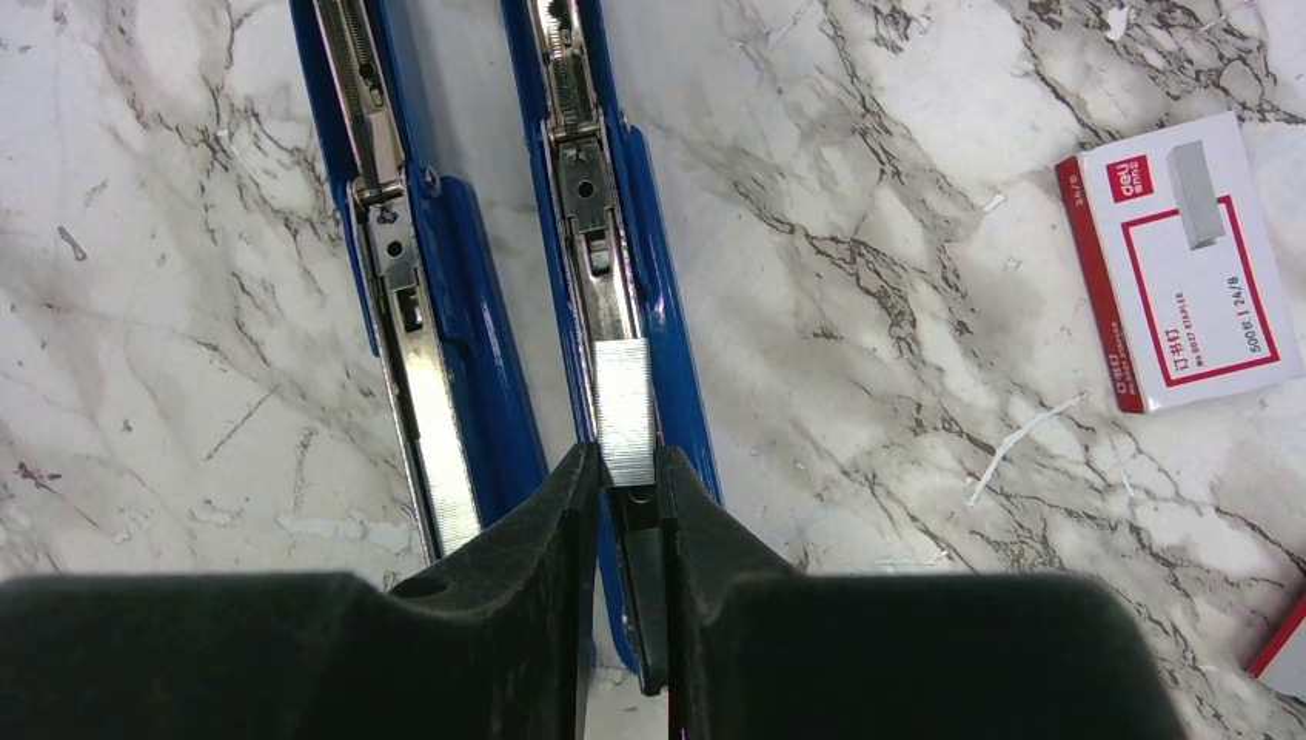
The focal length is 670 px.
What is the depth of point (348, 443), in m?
0.193
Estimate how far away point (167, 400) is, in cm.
19.7
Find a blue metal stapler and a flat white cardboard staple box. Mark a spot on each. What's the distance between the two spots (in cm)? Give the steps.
Blue metal stapler: at (493, 355), depth: about 18.0 cm
Flat white cardboard staple box: at (1185, 253), depth: about 16.5 cm
Difference in the image plane: about 17.7 cm
Depth difference = 18.0 - 16.5 = 1.5 cm
Straight-line distance = sqrt(difference in the image plane^2 + depth difference^2) = sqrt(17.7^2 + 1.5^2) = 17.8 cm
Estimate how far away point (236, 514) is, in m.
0.196
